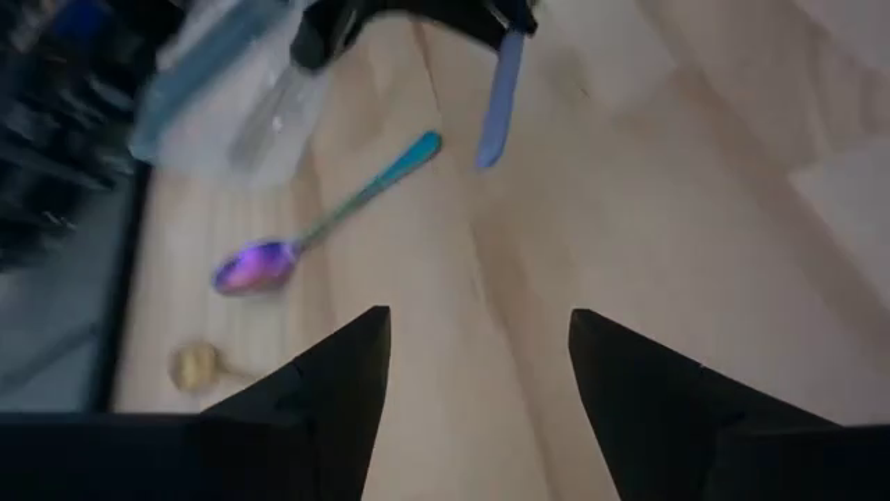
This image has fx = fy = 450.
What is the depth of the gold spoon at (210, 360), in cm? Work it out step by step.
True size: about 3.3 cm
Opposite edges: (207, 342), (215, 384)
Apparent size = sqrt((215 - 207)^2 + (384 - 342)^2) = 43 px
Distance = focal length * true size / apparent size = 450 * 3.3 / 43 = 34.5 cm
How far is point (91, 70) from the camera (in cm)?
240.2
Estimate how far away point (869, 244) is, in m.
0.16
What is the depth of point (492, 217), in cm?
25.4
